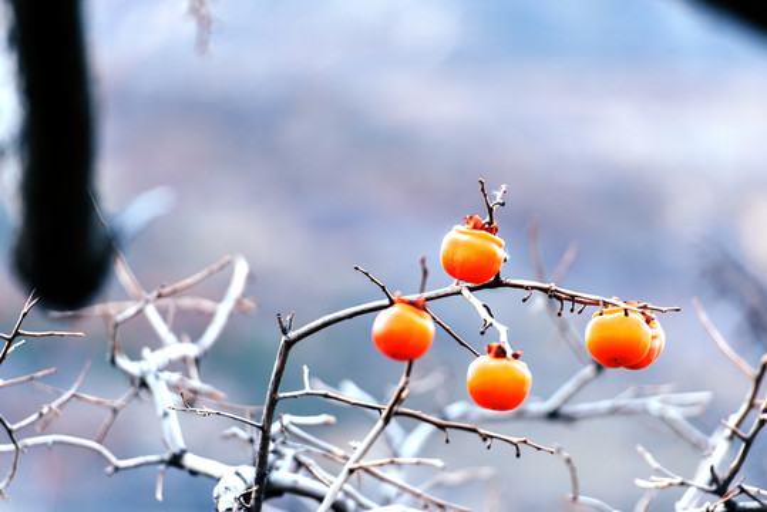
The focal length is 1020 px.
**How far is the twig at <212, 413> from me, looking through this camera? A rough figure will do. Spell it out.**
Ninety-seven centimetres

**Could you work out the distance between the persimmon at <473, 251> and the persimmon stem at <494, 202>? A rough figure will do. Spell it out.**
Eight centimetres

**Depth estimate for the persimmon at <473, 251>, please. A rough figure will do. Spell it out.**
Ninety-two centimetres

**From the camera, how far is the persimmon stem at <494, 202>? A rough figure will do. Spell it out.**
Ninety-seven centimetres

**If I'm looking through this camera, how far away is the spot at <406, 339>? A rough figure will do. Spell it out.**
Eighty-nine centimetres

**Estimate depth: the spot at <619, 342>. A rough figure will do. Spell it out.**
Ninety-five centimetres

